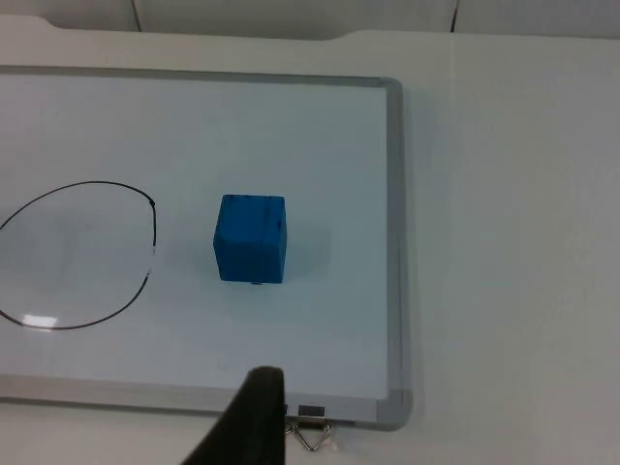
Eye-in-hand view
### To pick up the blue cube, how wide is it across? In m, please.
0.055 metres

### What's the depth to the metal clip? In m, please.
0.403 metres

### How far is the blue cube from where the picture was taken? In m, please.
0.435 metres

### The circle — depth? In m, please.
0.498 metres

